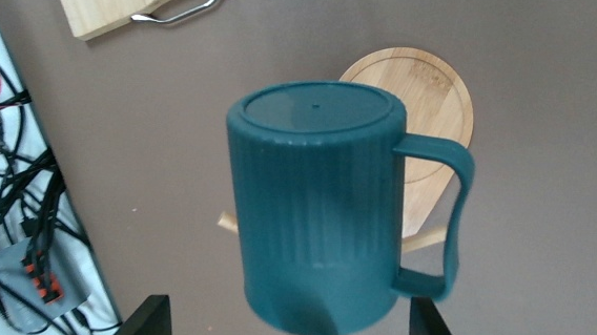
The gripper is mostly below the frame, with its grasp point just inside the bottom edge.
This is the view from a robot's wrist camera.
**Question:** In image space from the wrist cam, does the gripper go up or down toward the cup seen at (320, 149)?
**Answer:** up

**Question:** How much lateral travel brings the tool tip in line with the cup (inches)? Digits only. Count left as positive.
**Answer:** -0.5

